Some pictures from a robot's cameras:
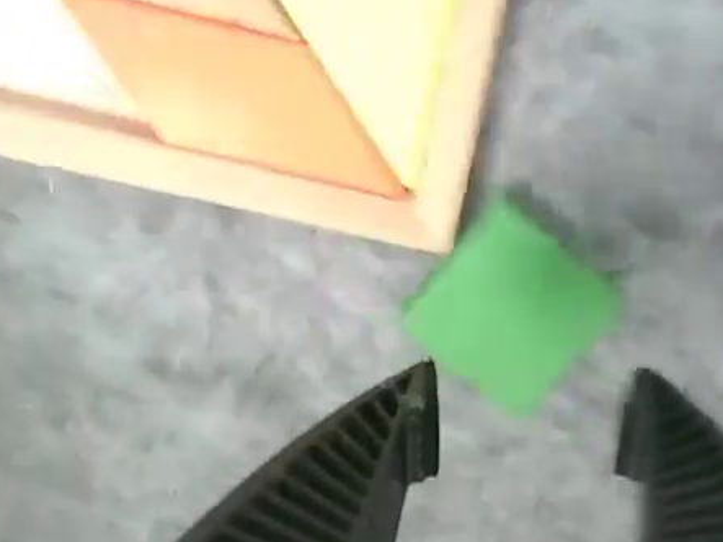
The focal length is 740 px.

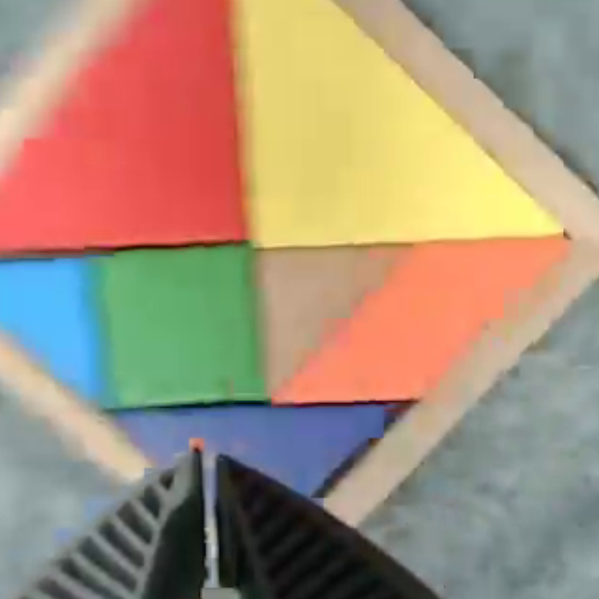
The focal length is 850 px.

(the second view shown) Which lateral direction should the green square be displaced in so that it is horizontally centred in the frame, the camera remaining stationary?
right
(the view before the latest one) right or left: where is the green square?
right
